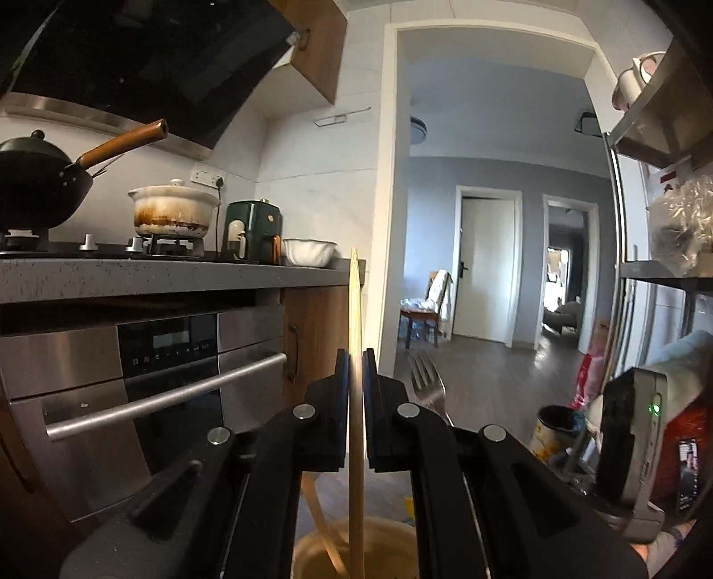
Seen from the camera, the spot at pixel (550, 450) lies further off than the kitchen counter at (170, 276) by about 421 mm.
The distance from the camera to the green appliance at (252, 230) comes out to 995 mm.
In the real scene, the doorway at (499, 223) and the white stained pot at (174, 209) are separated by 3814 mm, point to point.
